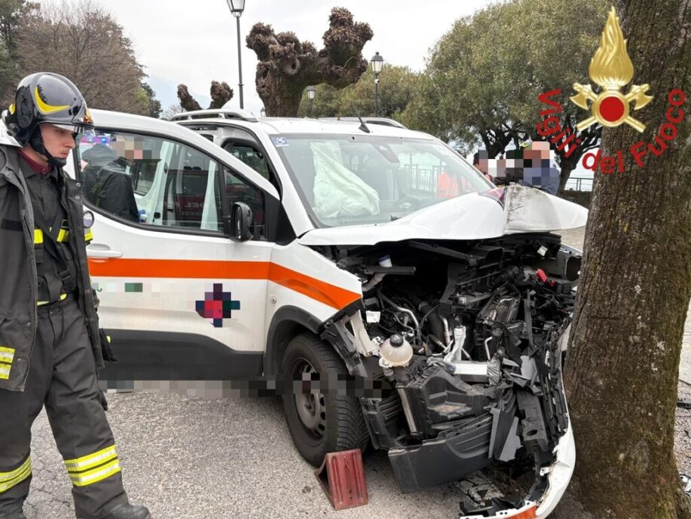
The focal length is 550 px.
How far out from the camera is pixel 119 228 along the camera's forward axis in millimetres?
3521

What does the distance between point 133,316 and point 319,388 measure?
1.37 meters

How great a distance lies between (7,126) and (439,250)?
2.22 meters

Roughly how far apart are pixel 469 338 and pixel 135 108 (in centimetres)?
3921

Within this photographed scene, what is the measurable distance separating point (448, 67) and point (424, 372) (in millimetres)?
21777

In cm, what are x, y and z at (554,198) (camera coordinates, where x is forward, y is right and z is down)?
(334, 125, -36)

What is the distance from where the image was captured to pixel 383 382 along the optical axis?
2.81m

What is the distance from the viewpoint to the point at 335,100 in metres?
39.6

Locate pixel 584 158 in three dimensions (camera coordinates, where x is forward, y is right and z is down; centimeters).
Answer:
(276, 118, -50)

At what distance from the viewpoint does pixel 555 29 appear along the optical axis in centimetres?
1465

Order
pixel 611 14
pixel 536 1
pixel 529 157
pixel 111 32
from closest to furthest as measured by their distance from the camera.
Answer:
pixel 611 14, pixel 529 157, pixel 536 1, pixel 111 32

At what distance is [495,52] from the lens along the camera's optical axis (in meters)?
17.7

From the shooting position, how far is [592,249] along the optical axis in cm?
261

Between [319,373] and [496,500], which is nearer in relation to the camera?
[496,500]

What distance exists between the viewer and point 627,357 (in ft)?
8.30

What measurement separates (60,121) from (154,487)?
6.62 ft

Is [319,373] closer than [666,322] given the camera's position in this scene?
No

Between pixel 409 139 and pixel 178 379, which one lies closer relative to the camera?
pixel 178 379

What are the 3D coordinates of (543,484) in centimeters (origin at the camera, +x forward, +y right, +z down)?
(247, 87, 99)

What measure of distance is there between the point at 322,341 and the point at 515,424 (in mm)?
1101

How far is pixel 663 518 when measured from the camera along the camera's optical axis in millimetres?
2528

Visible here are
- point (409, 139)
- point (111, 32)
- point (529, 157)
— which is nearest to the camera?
point (529, 157)

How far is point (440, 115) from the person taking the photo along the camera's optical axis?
21.8 metres
